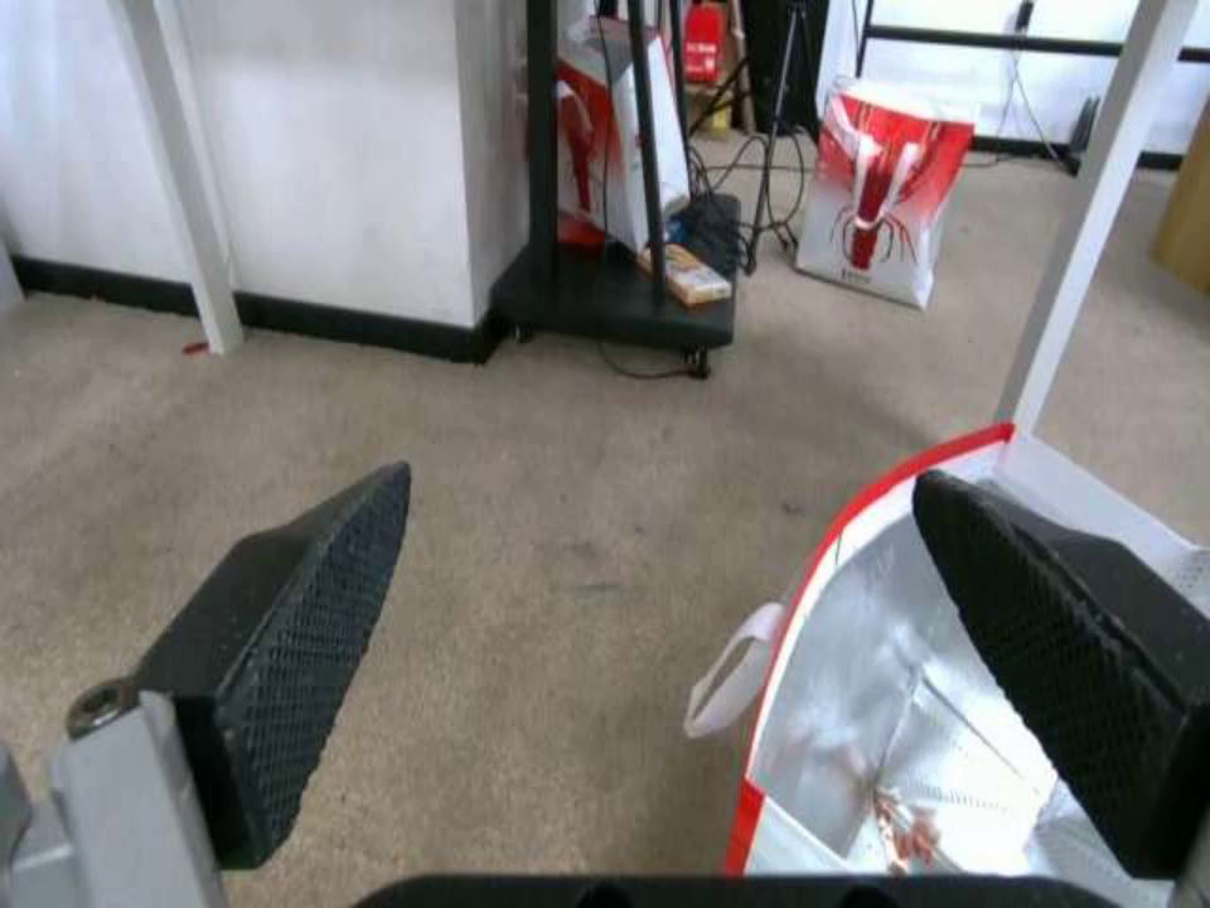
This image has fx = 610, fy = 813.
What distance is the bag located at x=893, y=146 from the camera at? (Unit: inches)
About 47.6 in.
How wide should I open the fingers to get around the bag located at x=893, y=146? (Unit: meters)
About 0.259 m.
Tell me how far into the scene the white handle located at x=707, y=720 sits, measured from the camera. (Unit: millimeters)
About 325 mm.
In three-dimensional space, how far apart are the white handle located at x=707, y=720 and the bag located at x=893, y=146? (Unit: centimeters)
About 117.4 cm.
